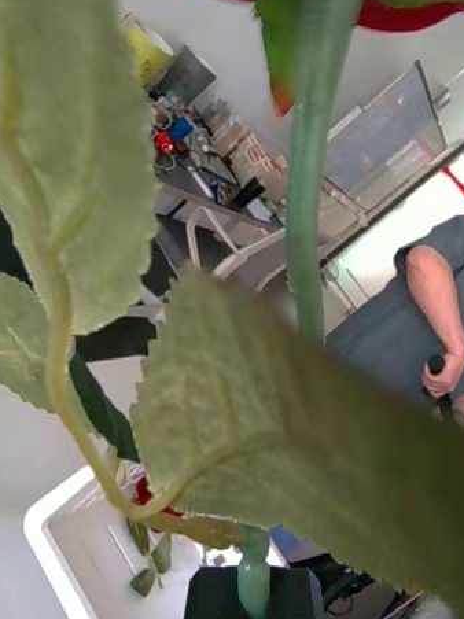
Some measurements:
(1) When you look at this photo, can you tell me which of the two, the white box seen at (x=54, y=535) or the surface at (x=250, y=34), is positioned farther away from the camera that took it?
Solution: The surface at (x=250, y=34).
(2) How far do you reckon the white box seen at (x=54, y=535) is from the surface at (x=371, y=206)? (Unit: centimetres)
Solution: 508.3cm.
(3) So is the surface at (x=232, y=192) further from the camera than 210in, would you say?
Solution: No.
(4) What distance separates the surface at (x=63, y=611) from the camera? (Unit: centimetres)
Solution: 59.3cm.
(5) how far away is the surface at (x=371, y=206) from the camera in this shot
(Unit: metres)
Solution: 5.287m.
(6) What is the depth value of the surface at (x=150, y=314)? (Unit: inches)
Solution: 98.4in.
